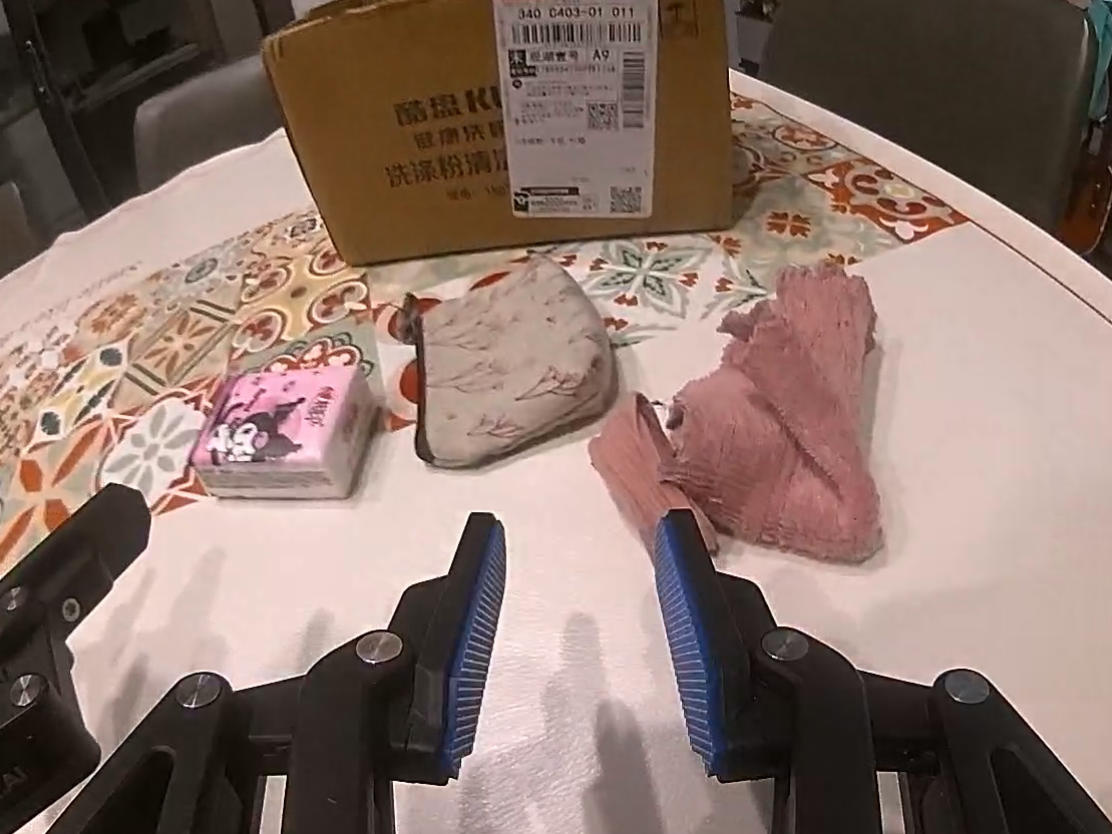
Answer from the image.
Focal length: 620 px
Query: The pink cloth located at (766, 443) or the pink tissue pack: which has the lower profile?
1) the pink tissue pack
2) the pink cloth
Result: 1
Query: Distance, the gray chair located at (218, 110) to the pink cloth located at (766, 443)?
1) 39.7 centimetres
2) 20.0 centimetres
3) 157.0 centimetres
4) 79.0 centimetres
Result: 4
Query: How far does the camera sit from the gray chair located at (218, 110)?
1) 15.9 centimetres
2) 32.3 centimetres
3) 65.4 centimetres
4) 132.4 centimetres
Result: 3
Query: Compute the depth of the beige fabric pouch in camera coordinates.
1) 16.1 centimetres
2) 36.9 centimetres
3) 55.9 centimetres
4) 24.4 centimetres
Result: 4
